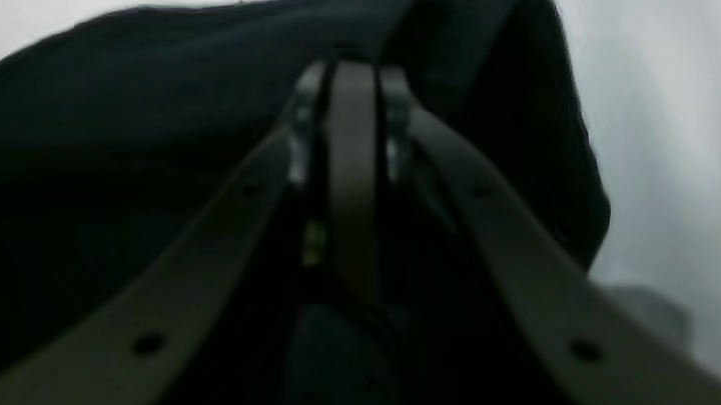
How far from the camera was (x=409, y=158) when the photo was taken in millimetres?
96

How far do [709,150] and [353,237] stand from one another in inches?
8.07

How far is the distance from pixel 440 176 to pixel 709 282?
20.3 cm

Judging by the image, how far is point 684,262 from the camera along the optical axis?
0.24 meters

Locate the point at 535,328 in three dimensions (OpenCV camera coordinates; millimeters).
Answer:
(19, 14, 62)

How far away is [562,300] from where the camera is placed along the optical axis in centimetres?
6.6

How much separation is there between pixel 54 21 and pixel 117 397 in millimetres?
294

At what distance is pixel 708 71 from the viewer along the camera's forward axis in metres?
0.23

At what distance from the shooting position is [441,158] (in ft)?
0.30

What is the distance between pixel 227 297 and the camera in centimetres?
6.6

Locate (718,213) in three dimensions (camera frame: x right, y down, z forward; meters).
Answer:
(0.152, 0.004, 0.233)

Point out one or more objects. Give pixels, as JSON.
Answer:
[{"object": "cloth", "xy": [363, 21]}]

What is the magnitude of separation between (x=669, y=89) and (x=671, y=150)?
27 millimetres

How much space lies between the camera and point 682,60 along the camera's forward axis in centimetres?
23.5

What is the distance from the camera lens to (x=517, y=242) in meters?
0.07
